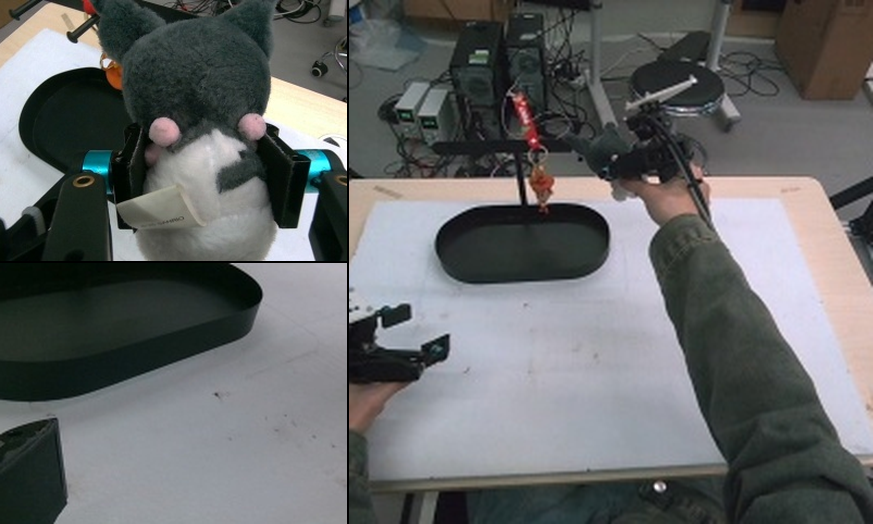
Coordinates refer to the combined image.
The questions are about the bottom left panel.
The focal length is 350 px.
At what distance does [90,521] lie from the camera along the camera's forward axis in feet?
0.563

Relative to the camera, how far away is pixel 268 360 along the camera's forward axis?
1.051 feet

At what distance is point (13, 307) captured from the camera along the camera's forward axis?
0.310 metres

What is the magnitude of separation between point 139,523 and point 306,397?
177 mm

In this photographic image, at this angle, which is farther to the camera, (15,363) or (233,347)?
(233,347)

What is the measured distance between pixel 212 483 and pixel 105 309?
8.11 inches

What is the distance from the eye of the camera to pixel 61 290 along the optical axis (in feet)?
1.137

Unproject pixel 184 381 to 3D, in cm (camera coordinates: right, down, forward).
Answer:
(0.9, -0.9, 27.4)

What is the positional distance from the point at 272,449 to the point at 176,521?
87mm

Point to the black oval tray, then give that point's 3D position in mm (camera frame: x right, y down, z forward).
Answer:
(77, 324), at (-81, -58, 309)

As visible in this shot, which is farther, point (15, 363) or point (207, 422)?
point (207, 422)

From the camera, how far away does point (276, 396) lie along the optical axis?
0.913ft

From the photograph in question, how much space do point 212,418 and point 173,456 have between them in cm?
4.7

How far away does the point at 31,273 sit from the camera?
0.328 m

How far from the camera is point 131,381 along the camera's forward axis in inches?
10.38

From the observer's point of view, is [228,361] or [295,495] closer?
[295,495]

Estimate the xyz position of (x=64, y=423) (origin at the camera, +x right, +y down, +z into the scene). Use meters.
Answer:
(-0.066, 0.019, 0.220)

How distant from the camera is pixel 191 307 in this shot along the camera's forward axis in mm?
370
